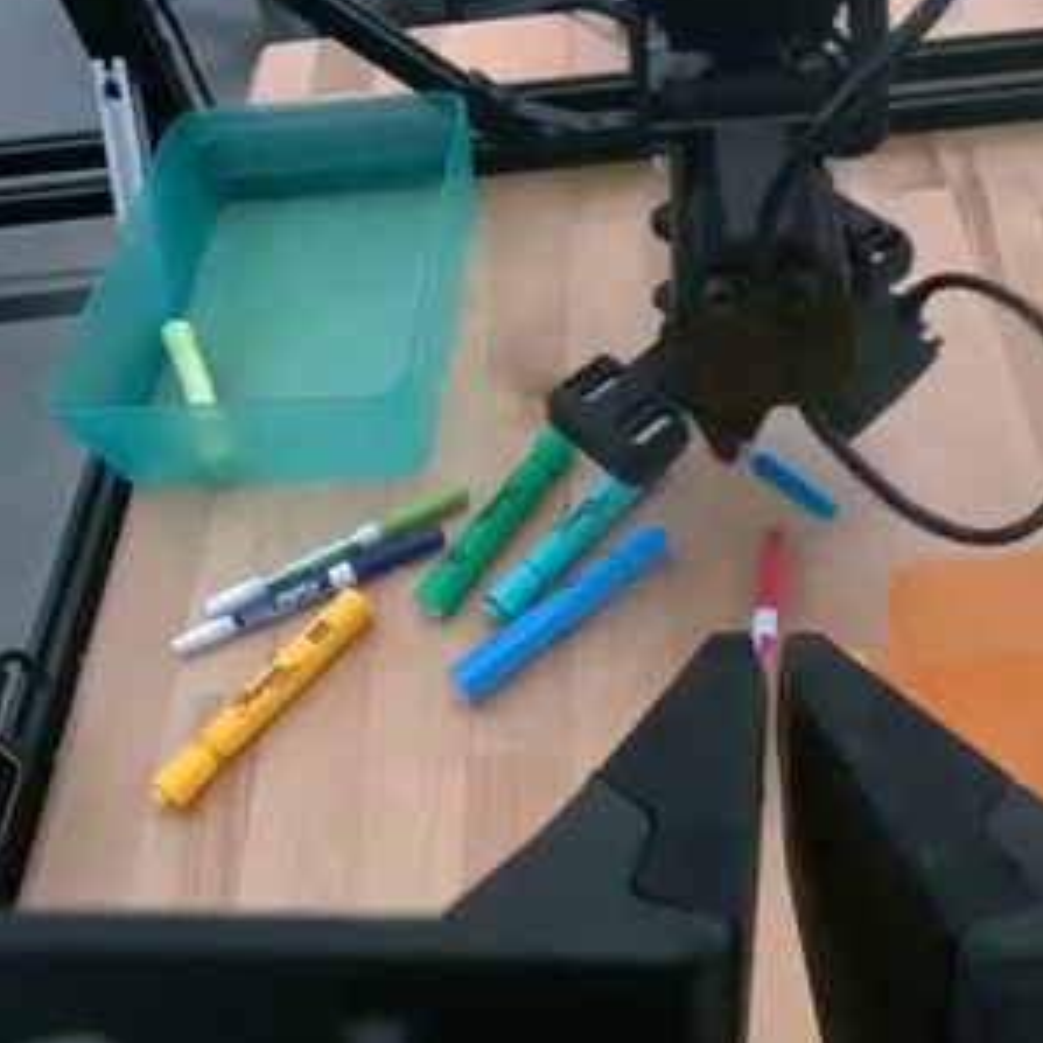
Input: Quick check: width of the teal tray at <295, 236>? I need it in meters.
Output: That'd be about 0.200 meters.
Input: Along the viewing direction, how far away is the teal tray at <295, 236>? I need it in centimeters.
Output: The teal tray at <295, 236> sits about 72.2 centimeters away.
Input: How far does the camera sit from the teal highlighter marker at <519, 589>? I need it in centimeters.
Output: The depth is 52.5 centimeters.
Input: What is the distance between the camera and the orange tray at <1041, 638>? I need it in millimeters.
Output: I'd estimate 498 millimeters.
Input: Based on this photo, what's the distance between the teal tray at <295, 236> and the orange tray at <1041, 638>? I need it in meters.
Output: I'd say 0.513 meters.
